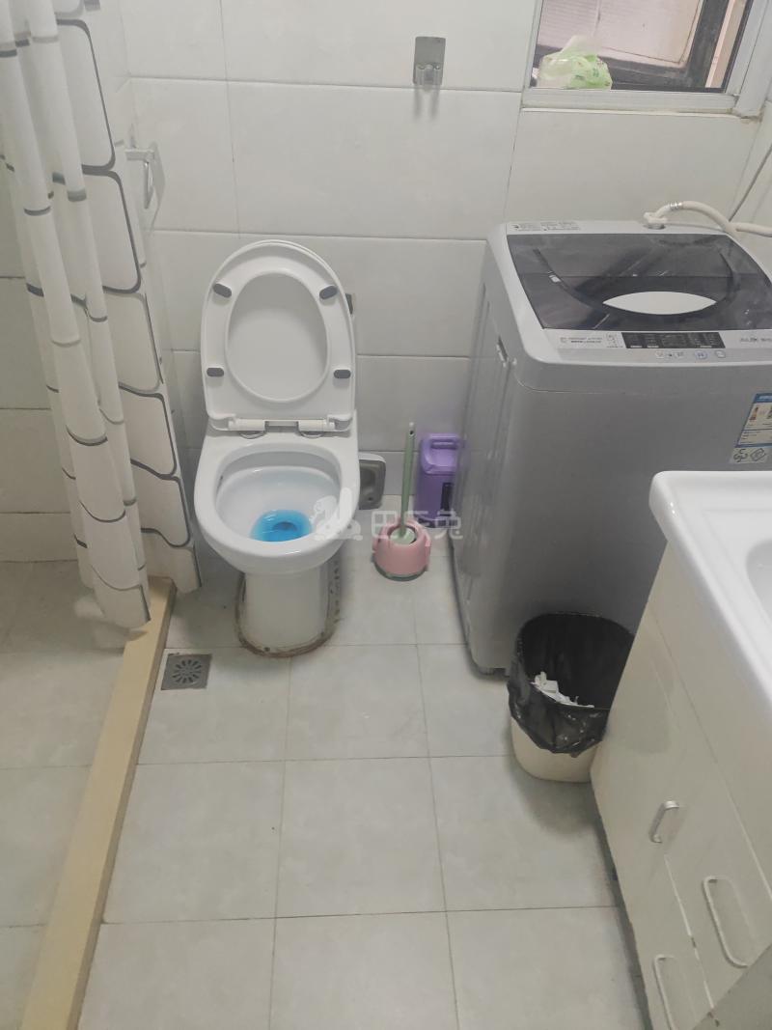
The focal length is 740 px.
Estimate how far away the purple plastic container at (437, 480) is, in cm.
205.3
